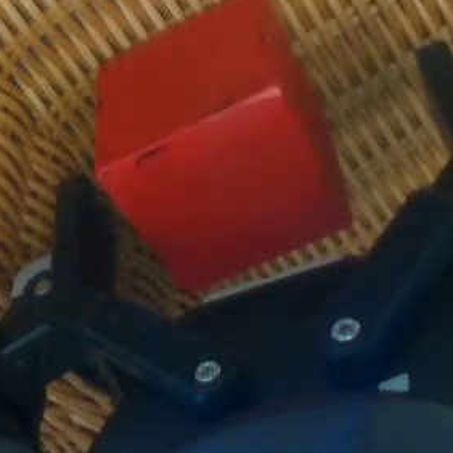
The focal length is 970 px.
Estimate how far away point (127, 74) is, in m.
0.26
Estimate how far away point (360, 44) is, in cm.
27.8
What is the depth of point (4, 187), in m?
0.27
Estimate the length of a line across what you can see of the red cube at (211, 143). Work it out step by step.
Actual size ≈ 6.8 cm
Edge pixels: (156, 35), (269, 257)
Apparent size = √((269 - 156)² + (257 - 35)²) = 249 px
